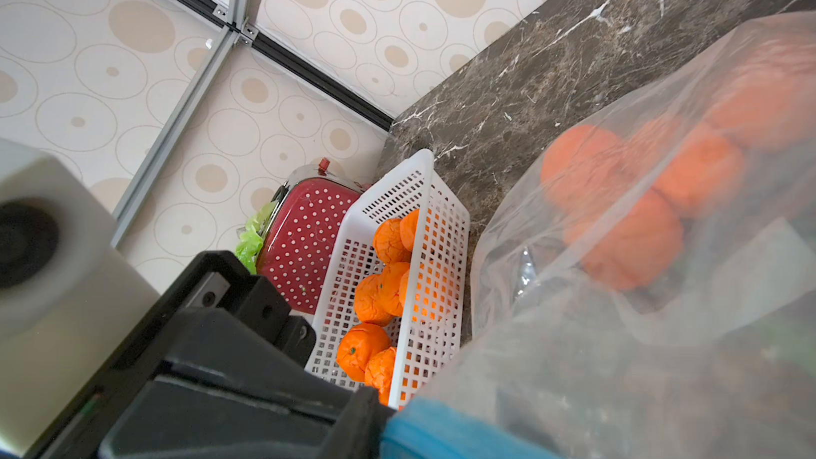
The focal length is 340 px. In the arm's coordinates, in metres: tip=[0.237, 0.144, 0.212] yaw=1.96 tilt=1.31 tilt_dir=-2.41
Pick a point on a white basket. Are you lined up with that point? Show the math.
White basket: pixel (425, 333)
Spot straight below the gripper: (440, 401)
Gap right in the image ≈ -0.188 m
Gap up in the image ≈ 0.101 m
Image right, in the arm's axes = (cos(yaw), sin(yaw)) = (cos(1.96), sin(1.96)) = (-0.379, 0.925)
Image up, in the arm's axes = (-sin(yaw), cos(yaw)) = (-0.925, -0.379)
Move = gap right × image right + gap up × image up = -0.188 × (-0.379, 0.925) + 0.101 × (-0.925, -0.379) = (-0.022, -0.212) m
Target = tip + move = (0.237, 0.144) + (-0.022, -0.212) = (0.215, -0.068) m
Distance to move = √((-0.022)² + (-0.212)²) = 0.213 m
Lined up (within 0.02 m)? 0.213 ≥ 0.02, so no
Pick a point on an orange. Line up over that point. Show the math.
Orange: pixel (365, 341)
Spot straight below the gripper: (440, 401)
Gap right in the image ≈ -0.329 m
Gap up in the image ≈ 0.130 m
Image right, in the arm's axes = (cos(yaw), sin(yaw)) = (cos(1.96), sin(1.96)) = (-0.379, 0.925)
Image up, in the arm's axes = (-sin(yaw), cos(yaw)) = (-0.925, -0.379)
Move = gap right × image right + gap up × image up = -0.329 × (-0.379, 0.925) + 0.130 × (-0.925, -0.379) = (0.004, -0.354) m
Target = tip + move = (0.237, 0.144) + (0.004, -0.354) = (0.241, -0.210) m
Distance to move = √(0.004² + (-0.354)²) = 0.354 m
Lined up already (within 0.02 m)? 0.354 ≥ 0.02, so no
